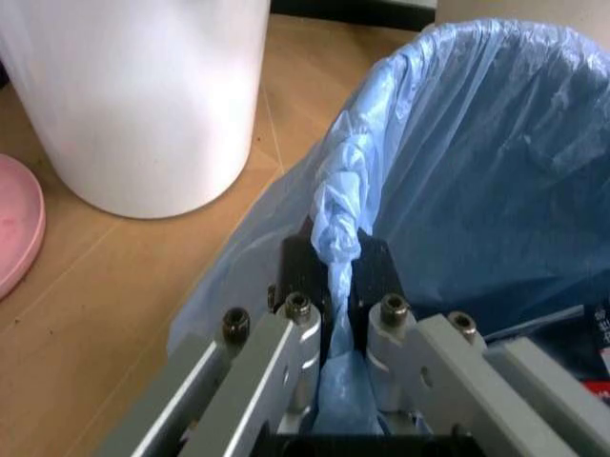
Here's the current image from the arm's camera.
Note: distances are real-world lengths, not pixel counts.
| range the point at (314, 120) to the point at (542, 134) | 55.9 centimetres |
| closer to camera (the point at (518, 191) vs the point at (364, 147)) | The point at (364, 147) |
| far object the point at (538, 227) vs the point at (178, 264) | The point at (178, 264) |
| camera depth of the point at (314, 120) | 70.4 centimetres |
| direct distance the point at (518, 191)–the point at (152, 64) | 35.6 centimetres |
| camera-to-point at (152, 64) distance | 33.9 centimetres |
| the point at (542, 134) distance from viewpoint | 17.8 centimetres |
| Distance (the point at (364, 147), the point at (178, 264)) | 42.2 centimetres |
